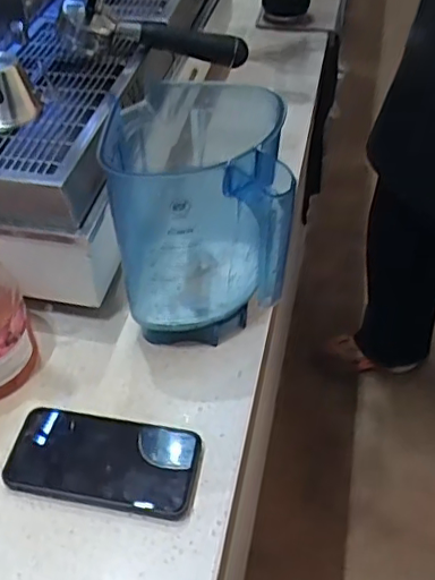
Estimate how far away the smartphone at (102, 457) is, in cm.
56.1
